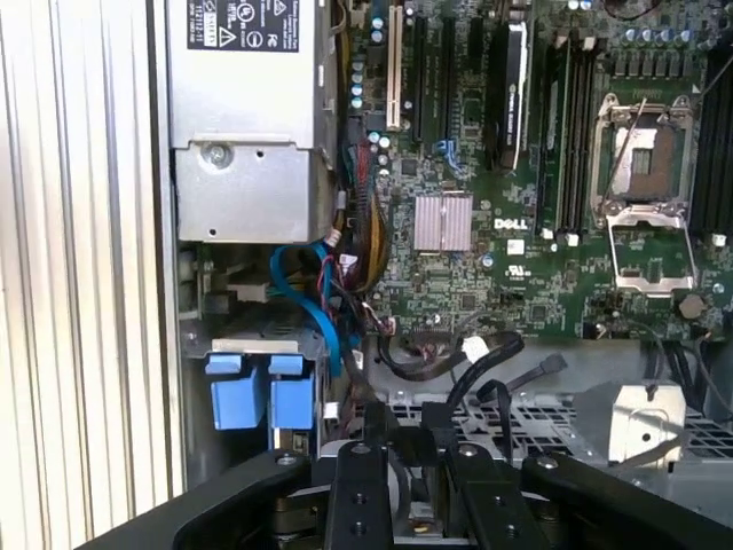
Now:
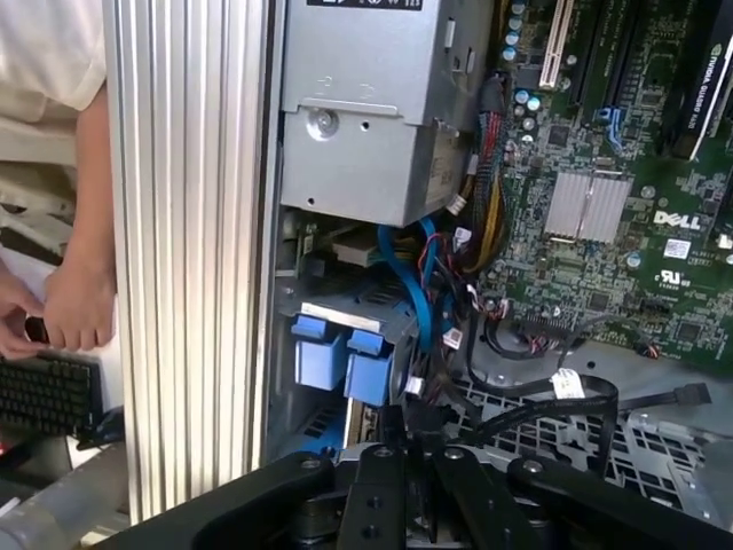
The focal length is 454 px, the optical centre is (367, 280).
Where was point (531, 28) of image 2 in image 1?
[370, 81]
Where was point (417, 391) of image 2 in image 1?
[335, 414]
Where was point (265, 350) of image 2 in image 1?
[178, 399]
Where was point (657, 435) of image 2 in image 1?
[537, 408]
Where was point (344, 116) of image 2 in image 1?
[237, 147]
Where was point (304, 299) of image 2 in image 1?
[211, 340]
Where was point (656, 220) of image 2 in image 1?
[496, 226]
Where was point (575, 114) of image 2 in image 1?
[418, 148]
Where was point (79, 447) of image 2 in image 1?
out of view
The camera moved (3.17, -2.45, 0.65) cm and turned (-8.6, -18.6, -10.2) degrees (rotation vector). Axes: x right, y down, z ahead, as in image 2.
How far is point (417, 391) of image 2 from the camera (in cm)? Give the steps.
In image 1: (335, 414)
Lens distortion: small
Corrected for the turn = (335, 414) rotated by (8.6, 18.6, 10.2) degrees = (466, 350)
Disparity in x = 466 - 417 = 49 px
Pixels from centre = 466 - 367 = 99 px
Depth = (focal length * move right - pixels from centre * move ahead) / disparity = (454 * 3.17 - 99 * 0.65) / 49 = (1439.18 - 64.35) / 49 = 1374.83 / 49 = 28.1 cm
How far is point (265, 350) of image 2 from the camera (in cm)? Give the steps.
In image 1: (178, 399)
Lens distortion: small
Corrected for the turn = (178, 399) rotated by (8.6, 18.6, 10.2) degrees = (327, 303)
Disparity in x = 327 - 265 = 62 px
Pixels from centre = 327 - 367 = -40 px
Depth = (focal length * move right - pixels from centre * move ahead) / disparity = (454 * 3.17 - (-40) * 0.65) / 62 = (1439.18 - (-26)) / 62 = 1465.18 / 62 = 23.6 cm
